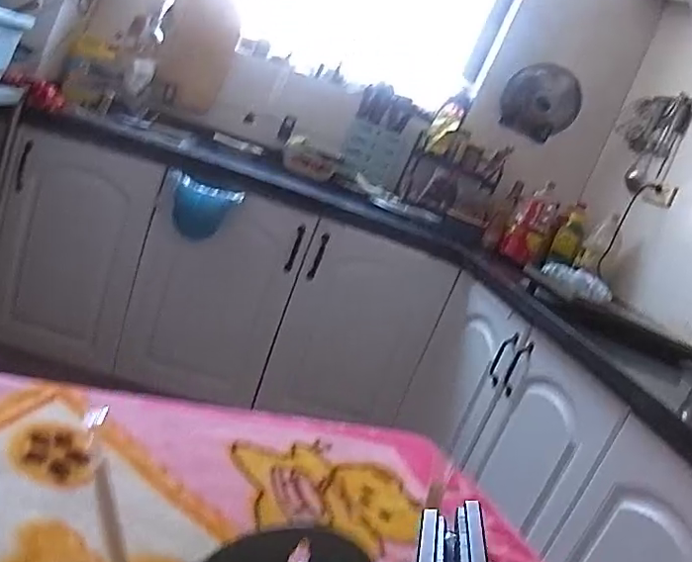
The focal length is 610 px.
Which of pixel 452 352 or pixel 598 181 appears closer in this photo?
pixel 452 352

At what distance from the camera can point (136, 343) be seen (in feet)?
5.231

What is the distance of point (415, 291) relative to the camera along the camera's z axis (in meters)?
1.665

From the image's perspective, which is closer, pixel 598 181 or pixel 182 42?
pixel 182 42

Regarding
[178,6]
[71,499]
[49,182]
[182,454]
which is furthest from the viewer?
[178,6]

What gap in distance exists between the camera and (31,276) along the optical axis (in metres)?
1.493

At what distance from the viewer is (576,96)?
209.7 centimetres

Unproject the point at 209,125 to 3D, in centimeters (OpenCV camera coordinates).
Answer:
(-47.0, -53.7, 200.8)

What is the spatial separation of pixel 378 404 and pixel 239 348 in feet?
1.432

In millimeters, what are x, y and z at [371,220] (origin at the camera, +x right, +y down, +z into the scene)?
(65, -160, 1598)

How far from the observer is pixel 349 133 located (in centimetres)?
207.1

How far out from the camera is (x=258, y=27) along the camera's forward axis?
2.019 m

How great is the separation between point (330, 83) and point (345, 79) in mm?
55

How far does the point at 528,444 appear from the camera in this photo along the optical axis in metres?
1.118

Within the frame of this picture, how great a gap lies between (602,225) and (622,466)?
3.854ft

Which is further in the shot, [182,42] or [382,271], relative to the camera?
[182,42]

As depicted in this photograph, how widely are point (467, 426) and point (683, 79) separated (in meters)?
1.489

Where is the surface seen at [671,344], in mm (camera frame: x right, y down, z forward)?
(756, 130, 1278)

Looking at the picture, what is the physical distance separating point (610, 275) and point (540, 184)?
1.496 feet

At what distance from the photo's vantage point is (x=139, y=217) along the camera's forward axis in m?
1.497

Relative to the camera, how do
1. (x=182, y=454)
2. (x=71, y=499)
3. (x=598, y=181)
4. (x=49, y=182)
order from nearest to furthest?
(x=71, y=499) → (x=182, y=454) → (x=49, y=182) → (x=598, y=181)

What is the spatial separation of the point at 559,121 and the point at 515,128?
0.570ft

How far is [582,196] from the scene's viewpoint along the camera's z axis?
7.196 ft
